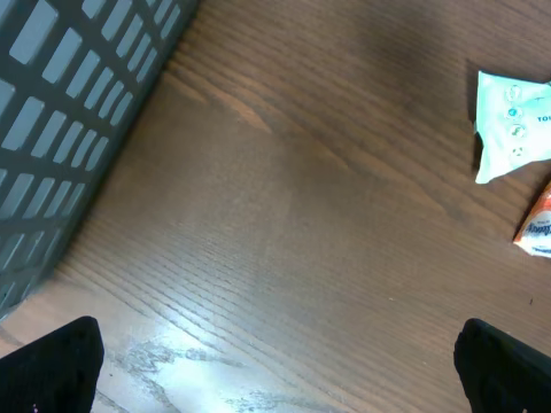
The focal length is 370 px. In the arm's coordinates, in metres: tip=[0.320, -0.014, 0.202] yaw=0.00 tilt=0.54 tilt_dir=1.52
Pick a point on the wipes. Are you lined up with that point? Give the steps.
Wipes: pixel (550, 109)
Spot straight below the gripper: (266, 270)
Error right in the image: about 0.209 m
Error up in the image: about 0.125 m
Image right, in the arm's axes = (cos(yaw), sin(yaw)) = (cos(0.00), sin(0.00)) = (1.000, 0.000)
Image up, in the arm's axes = (-sin(yaw), cos(yaw)) = (0.000, 1.000)
Move = error right * image right + error up * image up = 0.209 * (1.000, 0.000) + 0.125 * (0.000, 1.000) = (0.209, 0.125) m
New position = tip + move = (0.320, -0.014) + (0.209, 0.125) = (0.529, 0.111) m
Length of the move = sqrt(0.209^2 + 0.125^2) = 0.244 m
Lined up (within 0.02 m)? 0.244 >= 0.02, so no
